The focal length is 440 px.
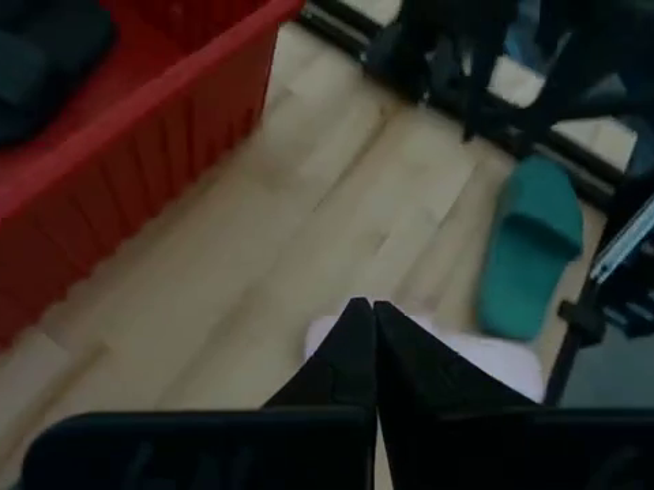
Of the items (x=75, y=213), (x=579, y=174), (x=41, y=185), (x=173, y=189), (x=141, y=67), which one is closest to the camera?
(x=41, y=185)

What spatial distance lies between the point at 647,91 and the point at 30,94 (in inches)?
26.57

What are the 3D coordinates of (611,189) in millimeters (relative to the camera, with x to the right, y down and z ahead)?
(412, -80, 630)

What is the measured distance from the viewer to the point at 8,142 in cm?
47.3

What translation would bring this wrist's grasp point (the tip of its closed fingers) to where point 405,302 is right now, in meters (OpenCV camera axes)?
(0.079, 0.047, 0.397)

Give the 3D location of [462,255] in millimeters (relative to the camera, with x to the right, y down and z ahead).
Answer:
(169, 13, 546)

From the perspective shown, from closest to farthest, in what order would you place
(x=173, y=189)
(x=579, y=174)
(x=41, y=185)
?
(x=41, y=185) < (x=173, y=189) < (x=579, y=174)

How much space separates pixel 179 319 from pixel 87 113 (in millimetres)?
271

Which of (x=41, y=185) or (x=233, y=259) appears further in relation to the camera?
(x=233, y=259)

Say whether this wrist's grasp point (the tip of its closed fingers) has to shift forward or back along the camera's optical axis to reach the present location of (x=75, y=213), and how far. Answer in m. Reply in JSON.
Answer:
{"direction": "forward", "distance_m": 0.249}

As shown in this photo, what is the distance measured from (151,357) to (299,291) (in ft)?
0.533

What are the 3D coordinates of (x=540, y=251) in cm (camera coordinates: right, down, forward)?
(26.5, 0.8, 54.4)

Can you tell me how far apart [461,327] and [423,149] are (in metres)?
0.250

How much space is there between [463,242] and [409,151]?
0.478 ft

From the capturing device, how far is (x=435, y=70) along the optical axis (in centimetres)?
63.1

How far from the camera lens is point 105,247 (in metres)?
0.442

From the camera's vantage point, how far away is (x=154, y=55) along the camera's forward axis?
1.861ft

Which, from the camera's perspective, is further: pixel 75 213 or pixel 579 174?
pixel 579 174

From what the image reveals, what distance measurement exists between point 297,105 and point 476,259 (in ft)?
1.017

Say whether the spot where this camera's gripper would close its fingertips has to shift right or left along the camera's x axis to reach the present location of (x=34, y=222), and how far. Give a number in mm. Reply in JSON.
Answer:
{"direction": "left", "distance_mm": 224}

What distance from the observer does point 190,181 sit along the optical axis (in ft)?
1.668

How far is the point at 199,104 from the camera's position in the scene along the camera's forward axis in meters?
0.402

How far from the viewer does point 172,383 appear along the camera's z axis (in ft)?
1.397

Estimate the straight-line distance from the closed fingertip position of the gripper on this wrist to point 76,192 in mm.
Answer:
313

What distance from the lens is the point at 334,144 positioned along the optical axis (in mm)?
581

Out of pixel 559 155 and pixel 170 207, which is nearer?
pixel 170 207

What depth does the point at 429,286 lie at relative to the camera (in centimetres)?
52.0
